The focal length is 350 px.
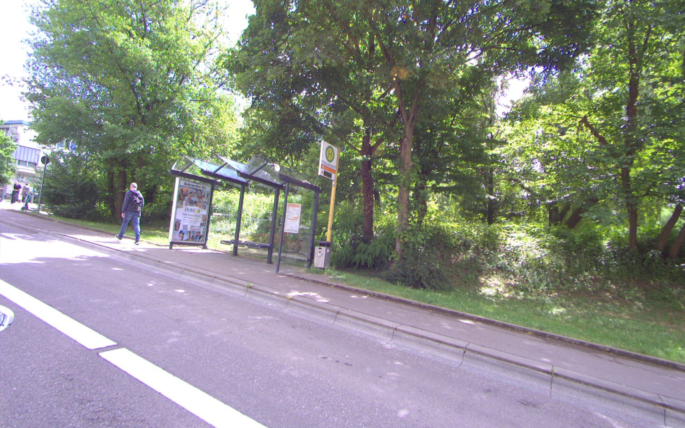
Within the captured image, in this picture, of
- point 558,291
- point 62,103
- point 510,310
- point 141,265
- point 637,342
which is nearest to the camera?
point 637,342

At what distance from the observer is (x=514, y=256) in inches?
481

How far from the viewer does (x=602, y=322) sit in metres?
7.35

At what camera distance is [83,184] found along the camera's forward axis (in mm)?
18460

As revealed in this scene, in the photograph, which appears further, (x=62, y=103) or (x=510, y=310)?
(x=62, y=103)

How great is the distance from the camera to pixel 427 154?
495 inches

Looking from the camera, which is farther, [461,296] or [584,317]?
[461,296]

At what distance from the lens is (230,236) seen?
55.4 feet

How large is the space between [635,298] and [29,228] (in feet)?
61.8

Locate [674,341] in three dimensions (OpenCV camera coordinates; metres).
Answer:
(6.09, 2.09, 6.49)

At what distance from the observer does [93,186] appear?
19163 millimetres

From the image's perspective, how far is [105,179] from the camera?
873 inches

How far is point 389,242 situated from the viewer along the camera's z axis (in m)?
12.6

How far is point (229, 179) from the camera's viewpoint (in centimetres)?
1103

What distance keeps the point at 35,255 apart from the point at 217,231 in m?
9.93

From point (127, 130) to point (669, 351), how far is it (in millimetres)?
18553

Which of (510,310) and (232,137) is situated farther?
(232,137)

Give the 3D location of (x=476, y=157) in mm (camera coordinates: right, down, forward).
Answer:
(4147, -2004, 11055)

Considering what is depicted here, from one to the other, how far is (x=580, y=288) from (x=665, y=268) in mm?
3126

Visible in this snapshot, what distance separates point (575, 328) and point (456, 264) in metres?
5.68

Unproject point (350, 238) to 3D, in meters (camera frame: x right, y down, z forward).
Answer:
(0.24, 0.50, 12.71)

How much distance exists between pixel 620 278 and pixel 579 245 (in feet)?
7.76

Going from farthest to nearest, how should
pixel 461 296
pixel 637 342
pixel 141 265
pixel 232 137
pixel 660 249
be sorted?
pixel 232 137, pixel 660 249, pixel 461 296, pixel 141 265, pixel 637 342
